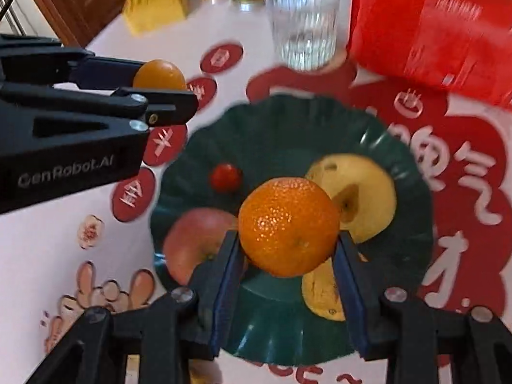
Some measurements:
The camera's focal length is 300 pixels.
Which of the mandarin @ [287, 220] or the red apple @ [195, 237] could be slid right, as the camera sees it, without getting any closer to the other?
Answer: the mandarin
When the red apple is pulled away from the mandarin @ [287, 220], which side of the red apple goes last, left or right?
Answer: right
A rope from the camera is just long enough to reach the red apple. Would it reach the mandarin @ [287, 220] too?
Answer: yes
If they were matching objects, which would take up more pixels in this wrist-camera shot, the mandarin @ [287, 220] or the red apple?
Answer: the mandarin
